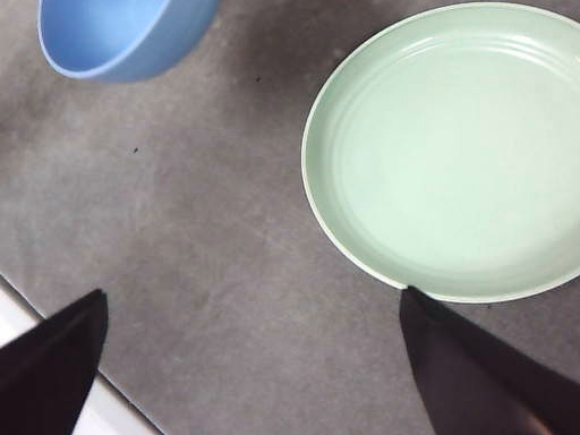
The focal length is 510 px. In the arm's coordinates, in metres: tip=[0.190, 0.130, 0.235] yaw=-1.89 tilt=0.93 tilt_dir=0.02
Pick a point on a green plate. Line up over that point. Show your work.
Green plate: at (454, 141)
Going straight down, the gripper lands at: (401, 393)
Gap right in the image ≈ 0.054 m
Gap up in the image ≈ 0.151 m
Image right, in the arm's axes = (cos(yaw), sin(yaw)) = (cos(-1.89), sin(-1.89)) = (-0.314, -0.949)
Image up, in the arm's axes = (-sin(yaw), cos(yaw)) = (0.949, -0.314)
Move = gap right × image right + gap up × image up = 0.054 × (-0.314, -0.949) + 0.151 × (0.949, -0.314) = (0.126, -0.099) m
Target = tip + move = (0.190, 0.130) + (0.126, -0.099) = (0.316, 0.031) m
Length of the move = √(0.126² + (-0.099)²) = 0.160 m
Lined up before moving (within 0.02 m)? 0.160 ≥ 0.02, so no
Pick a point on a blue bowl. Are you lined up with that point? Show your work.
Blue bowl: at (125, 8)
Going straight down, the gripper lands at: (401, 393)
Gap right in the image ≈ -0.130 m
Gap up in the image ≈ 0.229 m
Image right, in the arm's axes = (cos(yaw), sin(yaw)) = (cos(-1.89), sin(-1.89)) = (-0.314, -0.949)
Image up, in the arm's axes = (-sin(yaw), cos(yaw)) = (0.949, -0.314)
Move = gap right × image right + gap up × image up = -0.130 × (-0.314, -0.949) + 0.229 × (0.949, -0.314) = (0.258, 0.051) m
Target = tip + move = (0.190, 0.130) + (0.258, 0.051) = (0.448, 0.181) m
Length of the move = √(0.258² + 0.051²) = 0.263 m
Lined up (within 0.02 m)? 0.263 ≥ 0.02, so no
